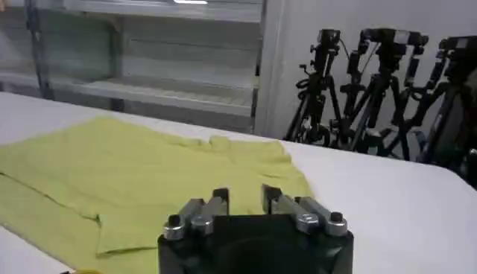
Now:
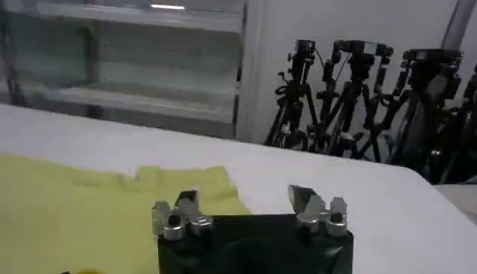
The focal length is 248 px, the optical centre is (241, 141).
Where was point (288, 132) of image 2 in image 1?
[309, 127]
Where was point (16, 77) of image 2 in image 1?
[46, 72]
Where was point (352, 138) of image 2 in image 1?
[378, 134]
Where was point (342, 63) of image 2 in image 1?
[369, 54]
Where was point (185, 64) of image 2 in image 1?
[205, 57]
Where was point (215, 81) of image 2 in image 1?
[234, 74]
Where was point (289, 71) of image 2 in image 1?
[311, 63]
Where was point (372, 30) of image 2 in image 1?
[404, 18]
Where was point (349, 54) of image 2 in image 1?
[378, 44]
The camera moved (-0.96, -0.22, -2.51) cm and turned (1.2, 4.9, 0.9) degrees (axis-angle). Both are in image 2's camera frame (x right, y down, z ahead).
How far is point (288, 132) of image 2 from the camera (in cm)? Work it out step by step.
Same point in image 1: (309, 127)
Lens distortion: small
With the camera's turn undone = (309, 127) rotated by (-1.2, -4.9, -0.9) degrees = (286, 132)
Disparity in x = 286 − 288 = -2 px, too small to triangulate
Depth by eye ≈ 106.8 cm
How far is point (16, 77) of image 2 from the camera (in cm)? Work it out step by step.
Same point in image 1: (46, 72)
Lens distortion: small
With the camera's turn undone = (46, 72) rotated by (-1.2, -4.9, -0.9) degrees = (9, 76)
Disparity in x = 9 − 16 = -7 px, too small to triangulate
Depth by eye ≈ 102.6 cm
